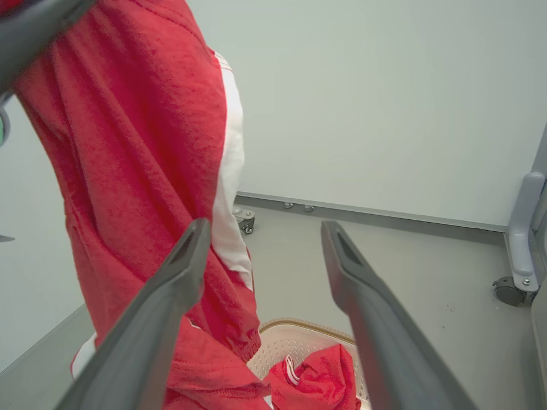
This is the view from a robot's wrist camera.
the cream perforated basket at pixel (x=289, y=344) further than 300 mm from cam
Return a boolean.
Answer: true
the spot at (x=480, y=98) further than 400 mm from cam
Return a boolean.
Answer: true
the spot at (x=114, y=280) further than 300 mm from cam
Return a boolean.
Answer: false
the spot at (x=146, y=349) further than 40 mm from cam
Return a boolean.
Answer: true
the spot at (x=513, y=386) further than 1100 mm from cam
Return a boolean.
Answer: false
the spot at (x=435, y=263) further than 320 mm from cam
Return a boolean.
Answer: true
